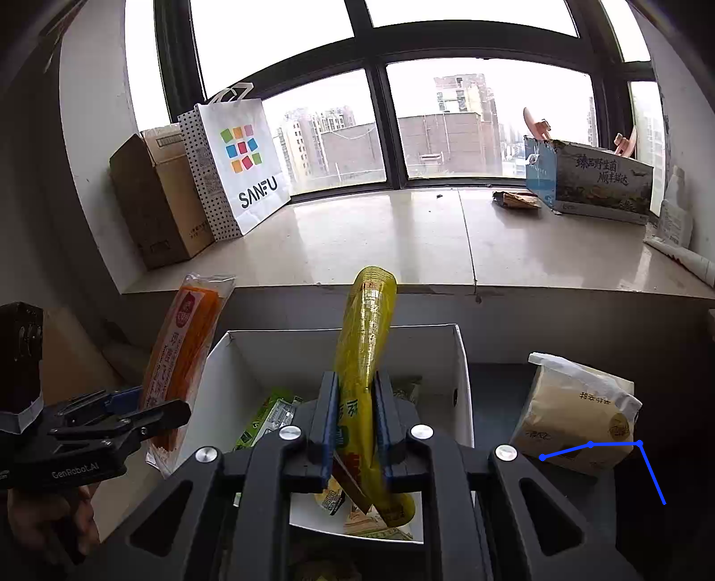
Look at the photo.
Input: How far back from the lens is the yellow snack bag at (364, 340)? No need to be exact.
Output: The distance between the lens and the yellow snack bag at (364, 340) is 11 cm.
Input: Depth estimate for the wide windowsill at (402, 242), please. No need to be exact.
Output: The wide windowsill at (402, 242) lies at roughly 43 cm from the camera.
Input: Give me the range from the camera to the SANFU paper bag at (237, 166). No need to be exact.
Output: The SANFU paper bag at (237, 166) appears at a camera distance of 64 cm.
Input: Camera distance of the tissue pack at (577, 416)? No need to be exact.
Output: The tissue pack at (577, 416) appears at a camera distance of 18 cm.
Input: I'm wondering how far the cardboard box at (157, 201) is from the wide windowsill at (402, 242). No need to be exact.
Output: Going straight from the wide windowsill at (402, 242) to the cardboard box at (157, 201) covers 62 cm.
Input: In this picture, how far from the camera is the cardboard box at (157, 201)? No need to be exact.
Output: Looking through the camera, the cardboard box at (157, 201) is about 54 cm away.
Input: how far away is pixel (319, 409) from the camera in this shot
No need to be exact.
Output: Measured from the camera, pixel (319, 409) is 9 cm away.
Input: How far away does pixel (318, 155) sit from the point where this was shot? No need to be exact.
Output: Pixel (318, 155) appears at a camera distance of 81 cm.
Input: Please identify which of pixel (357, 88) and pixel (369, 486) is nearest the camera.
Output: Looking at pixel (357, 88) and pixel (369, 486), what sits nearer the lens is pixel (369, 486).
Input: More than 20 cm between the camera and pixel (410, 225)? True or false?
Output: true
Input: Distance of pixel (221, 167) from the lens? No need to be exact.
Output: Seen from the camera, pixel (221, 167) lies at a depth of 59 cm.
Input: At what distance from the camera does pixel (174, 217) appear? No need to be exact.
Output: Pixel (174, 217) lies at roughly 57 cm from the camera.
